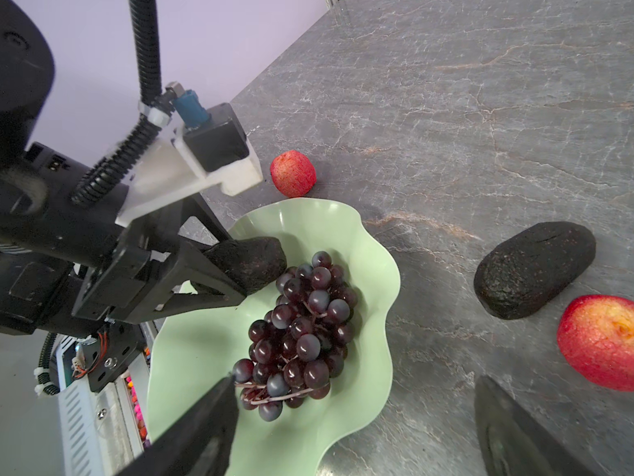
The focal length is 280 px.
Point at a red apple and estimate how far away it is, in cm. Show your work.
Location: (611, 334)
Endpoints: (602, 385), (625, 299)
Size in pixels = sqrt((625 - 602)^2 + (385 - 299)^2) = 89 px
Real size ≈ 5.1 cm
Depth = focal length * real size / size in pixels = 280 * 5.1 / 89 = 16.0 cm
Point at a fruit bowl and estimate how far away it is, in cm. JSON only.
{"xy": [278, 450], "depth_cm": 19.3}
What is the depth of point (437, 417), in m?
0.205
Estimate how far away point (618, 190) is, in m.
0.241
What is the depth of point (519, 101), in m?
0.328
